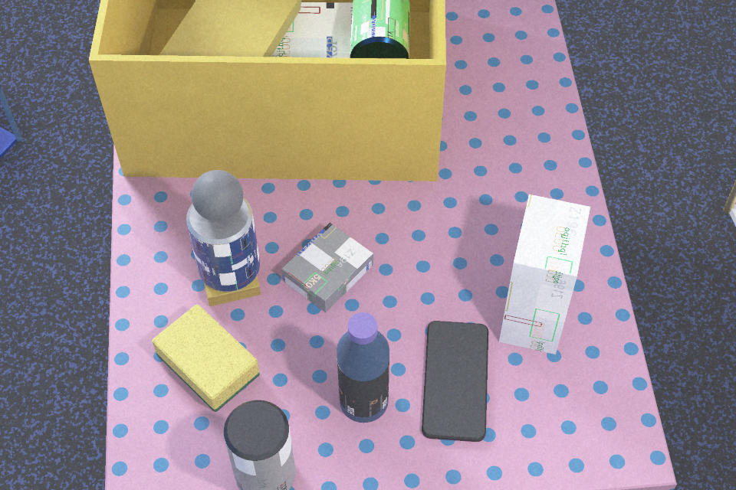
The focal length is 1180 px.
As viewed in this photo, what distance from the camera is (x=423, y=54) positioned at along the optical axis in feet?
5.305

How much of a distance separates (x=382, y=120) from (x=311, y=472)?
41.9 cm

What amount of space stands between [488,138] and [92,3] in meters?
1.675

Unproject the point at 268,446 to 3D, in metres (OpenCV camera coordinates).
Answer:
(-0.099, 0.201, 1.177)

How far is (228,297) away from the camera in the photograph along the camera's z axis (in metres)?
1.399

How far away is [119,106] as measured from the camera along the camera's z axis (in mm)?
1394

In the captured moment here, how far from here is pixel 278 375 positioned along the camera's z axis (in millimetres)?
1356

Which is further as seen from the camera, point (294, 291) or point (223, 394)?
point (294, 291)

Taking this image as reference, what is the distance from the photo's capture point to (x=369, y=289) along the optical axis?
55.82 inches

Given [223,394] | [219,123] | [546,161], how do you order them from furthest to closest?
1. [546,161]
2. [219,123]
3. [223,394]

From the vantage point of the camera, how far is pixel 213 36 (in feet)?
4.905

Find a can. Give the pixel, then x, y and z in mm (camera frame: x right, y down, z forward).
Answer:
(380, 29), at (16, -265, 1454)

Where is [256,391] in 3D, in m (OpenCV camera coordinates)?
(-0.127, 0.167, 1.345)

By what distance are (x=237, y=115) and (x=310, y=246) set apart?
0.178 meters

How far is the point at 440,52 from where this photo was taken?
1.330 m

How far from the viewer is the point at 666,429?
2291 millimetres

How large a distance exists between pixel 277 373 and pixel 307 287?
0.351 feet

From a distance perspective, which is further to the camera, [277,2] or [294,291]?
[277,2]
